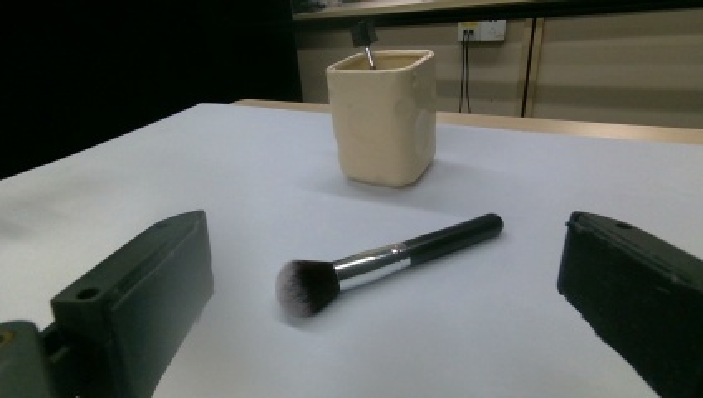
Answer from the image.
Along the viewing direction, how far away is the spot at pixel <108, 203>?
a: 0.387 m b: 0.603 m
a: 0.387 m

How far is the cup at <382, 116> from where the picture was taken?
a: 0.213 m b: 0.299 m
b: 0.299 m

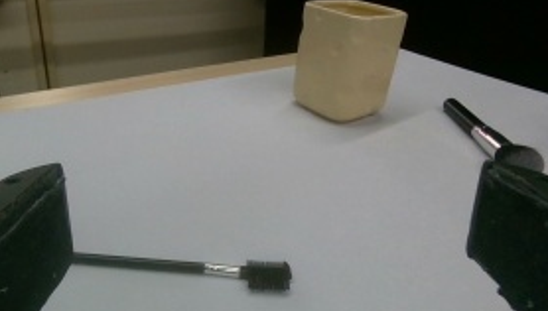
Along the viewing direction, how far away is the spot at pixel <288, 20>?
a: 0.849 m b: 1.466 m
b: 1.466 m

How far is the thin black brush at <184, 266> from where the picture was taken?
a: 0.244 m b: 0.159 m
a: 0.244 m

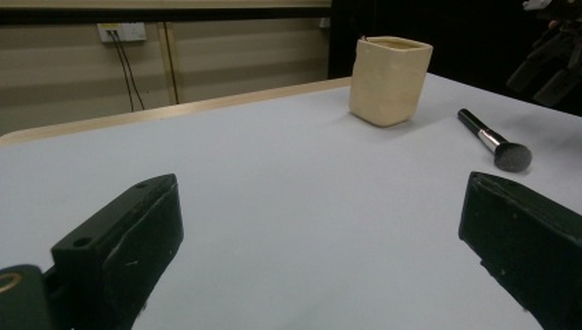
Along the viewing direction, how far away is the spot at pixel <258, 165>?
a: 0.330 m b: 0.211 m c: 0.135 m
a: 0.330 m

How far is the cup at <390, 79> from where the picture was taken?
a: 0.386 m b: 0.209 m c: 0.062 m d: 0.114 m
a: 0.386 m

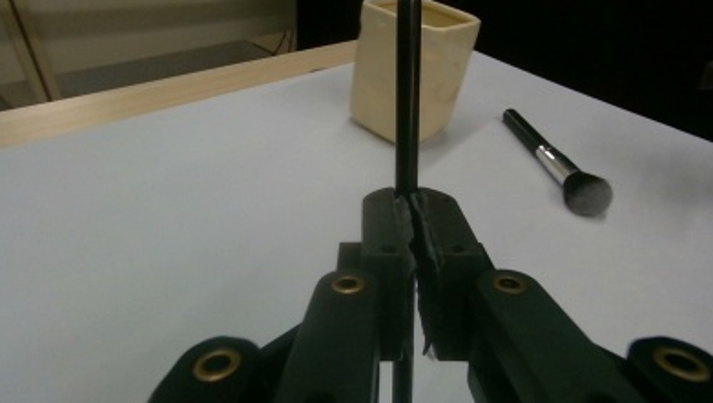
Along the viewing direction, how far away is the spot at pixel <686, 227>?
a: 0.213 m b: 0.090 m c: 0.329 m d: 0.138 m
c: 0.329 m

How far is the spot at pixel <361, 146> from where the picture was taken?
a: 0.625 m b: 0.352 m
b: 0.352 m

